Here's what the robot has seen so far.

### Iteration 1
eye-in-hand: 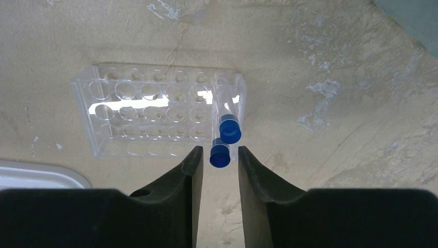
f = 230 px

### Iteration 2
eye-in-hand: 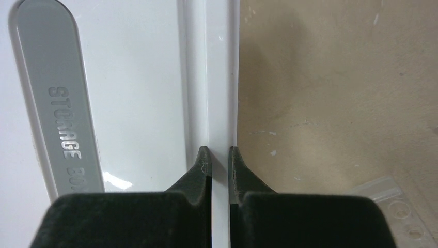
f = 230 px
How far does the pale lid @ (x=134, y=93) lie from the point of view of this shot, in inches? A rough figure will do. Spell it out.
five inches
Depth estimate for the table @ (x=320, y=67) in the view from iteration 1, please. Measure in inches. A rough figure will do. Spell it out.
eight inches
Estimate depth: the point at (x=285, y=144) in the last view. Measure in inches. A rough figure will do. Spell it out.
ten inches
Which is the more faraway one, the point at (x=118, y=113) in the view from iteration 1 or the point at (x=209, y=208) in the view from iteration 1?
the point at (x=209, y=208) in the view from iteration 1
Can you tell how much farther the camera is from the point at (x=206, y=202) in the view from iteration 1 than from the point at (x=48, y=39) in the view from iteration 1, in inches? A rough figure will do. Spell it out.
five inches
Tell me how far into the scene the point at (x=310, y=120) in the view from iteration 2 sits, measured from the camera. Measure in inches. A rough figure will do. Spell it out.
nine inches
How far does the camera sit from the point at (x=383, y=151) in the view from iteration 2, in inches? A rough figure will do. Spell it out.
eight inches
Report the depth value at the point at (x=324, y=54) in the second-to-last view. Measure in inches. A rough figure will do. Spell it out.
eight inches
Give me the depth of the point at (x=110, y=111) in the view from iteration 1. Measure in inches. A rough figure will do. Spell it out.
nine inches
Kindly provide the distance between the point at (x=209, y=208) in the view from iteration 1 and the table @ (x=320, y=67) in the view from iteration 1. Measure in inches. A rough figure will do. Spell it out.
nine inches
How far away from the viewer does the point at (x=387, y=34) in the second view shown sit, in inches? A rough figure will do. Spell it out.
eight inches
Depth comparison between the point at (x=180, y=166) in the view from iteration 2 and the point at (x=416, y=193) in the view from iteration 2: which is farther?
the point at (x=416, y=193) in the view from iteration 2
